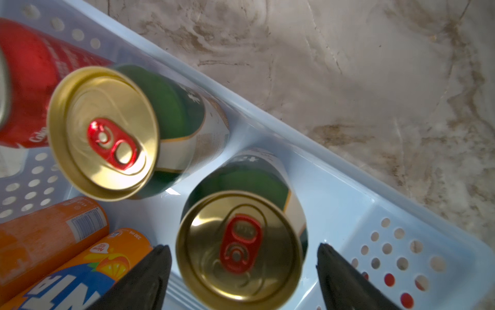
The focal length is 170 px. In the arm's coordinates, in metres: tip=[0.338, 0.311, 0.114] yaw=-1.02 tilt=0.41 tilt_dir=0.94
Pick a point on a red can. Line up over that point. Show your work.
Red can: at (38, 58)
Spot straight below the gripper: (244, 253)
Error right in the image ≈ -0.103 m
Error up in the image ≈ 0.095 m
Image right, in the arm's axes = (cos(yaw), sin(yaw)) = (cos(-1.02), sin(-1.02)) = (0.523, -0.852)
Image up, in the arm's axes = (-sin(yaw), cos(yaw)) = (0.852, 0.523)
Move = error right * image right + error up * image up = -0.103 * (0.523, -0.852) + 0.095 * (0.852, 0.523) = (0.027, 0.137) m
Target = tip + move = (0.338, 0.311) + (0.027, 0.137) = (0.365, 0.448) m
Distance to move = sqrt(0.027^2 + 0.137^2) = 0.140 m
Lined up before the move (within 0.02 m)? 0.140 >= 0.02, so no
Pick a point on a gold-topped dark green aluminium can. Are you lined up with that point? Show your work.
Gold-topped dark green aluminium can: at (134, 128)
Spot straight below the gripper: (244, 253)
Error right in the image ≈ -0.045 m
Error up in the image ≈ 0.062 m
Image right, in the arm's axes = (cos(yaw), sin(yaw)) = (cos(-1.02), sin(-1.02)) = (0.523, -0.852)
Image up, in the arm's axes = (-sin(yaw), cos(yaw)) = (0.852, 0.523)
Move = error right * image right + error up * image up = -0.045 * (0.523, -0.852) + 0.062 * (0.852, 0.523) = (0.029, 0.071) m
Target = tip + move = (0.338, 0.311) + (0.029, 0.071) = (0.367, 0.382) m
Distance to move = sqrt(0.029^2 + 0.071^2) = 0.077 m
Lined up (within 0.02 m)? 0.077 >= 0.02, so no
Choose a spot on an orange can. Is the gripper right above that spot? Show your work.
Orange can: at (45, 237)
Spot straight below the gripper: (244, 253)
Error right in the image ≈ -0.184 m
Error up in the image ≈ -0.024 m, ignoring height (the point only appears above the landing spot because of the viewpoint)
Image right, in the arm's axes = (cos(yaw), sin(yaw)) = (cos(-1.02), sin(-1.02)) = (0.523, -0.852)
Image up, in the arm's axes = (-sin(yaw), cos(yaw)) = (0.852, 0.523)
Move = error right * image right + error up * image up = -0.184 * (0.523, -0.852) + (-0.024) * (0.852, 0.523) = (-0.117, 0.144) m
Target = tip + move = (0.338, 0.311) + (-0.117, 0.144) = (0.221, 0.455) m
Distance to move = sqrt((-0.117)^2 + 0.144^2) = 0.186 m
Lined up (within 0.02 m)? 0.186 >= 0.02, so no
